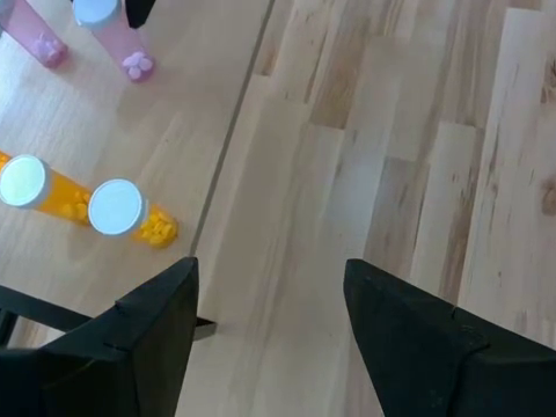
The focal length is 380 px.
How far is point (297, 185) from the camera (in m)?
0.380
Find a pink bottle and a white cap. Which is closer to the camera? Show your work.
Pink bottle: at (50, 45), depth ≈ 25.9 cm
White cap: at (117, 207), depth ≈ 17.0 cm
Depths: 17.0 < 25.9
Closer to the camera: white cap
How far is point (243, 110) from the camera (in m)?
0.406
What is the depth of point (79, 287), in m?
0.230
